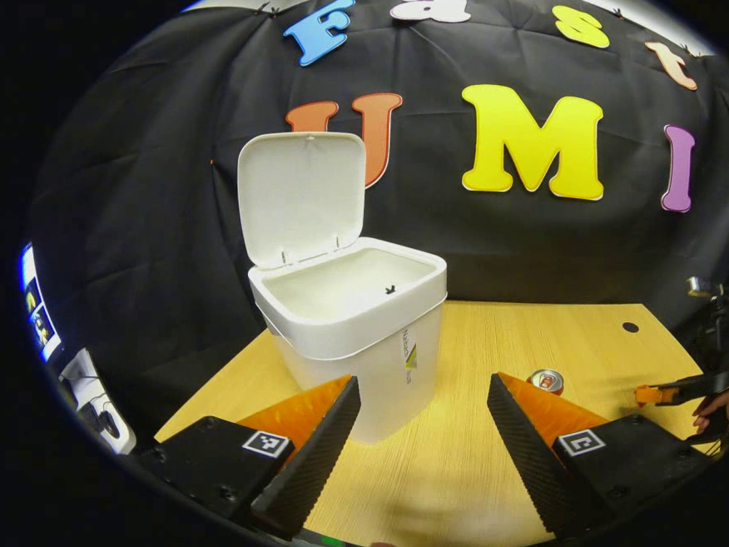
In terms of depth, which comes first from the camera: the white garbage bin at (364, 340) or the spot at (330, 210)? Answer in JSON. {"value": "white garbage bin at (364, 340)"}
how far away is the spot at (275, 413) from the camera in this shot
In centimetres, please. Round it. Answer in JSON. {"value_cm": 10}
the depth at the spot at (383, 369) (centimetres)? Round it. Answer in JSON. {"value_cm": 26}
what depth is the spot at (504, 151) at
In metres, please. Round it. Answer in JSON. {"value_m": 0.45}
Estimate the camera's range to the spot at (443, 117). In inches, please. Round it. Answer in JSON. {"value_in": 19}
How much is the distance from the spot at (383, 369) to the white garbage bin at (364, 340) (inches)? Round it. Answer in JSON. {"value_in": 2}
